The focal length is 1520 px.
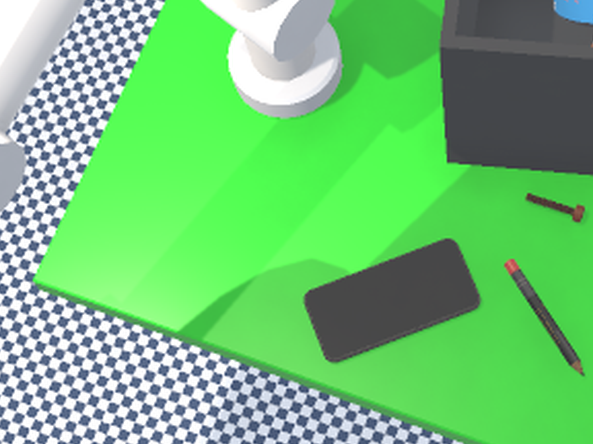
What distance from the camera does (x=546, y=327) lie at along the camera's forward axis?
1.297 meters

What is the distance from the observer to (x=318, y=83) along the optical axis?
4.522ft

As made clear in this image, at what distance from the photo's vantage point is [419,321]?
1.312 metres

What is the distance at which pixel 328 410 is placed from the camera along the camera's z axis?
6.419 feet

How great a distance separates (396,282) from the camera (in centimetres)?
132.8

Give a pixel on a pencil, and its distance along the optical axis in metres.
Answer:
[544, 315], 1.299 metres

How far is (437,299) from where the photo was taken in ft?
4.323

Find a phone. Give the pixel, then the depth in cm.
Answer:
[392,301], 132.2 cm

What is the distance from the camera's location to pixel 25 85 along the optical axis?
0.998 meters

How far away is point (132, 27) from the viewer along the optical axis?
2199 millimetres
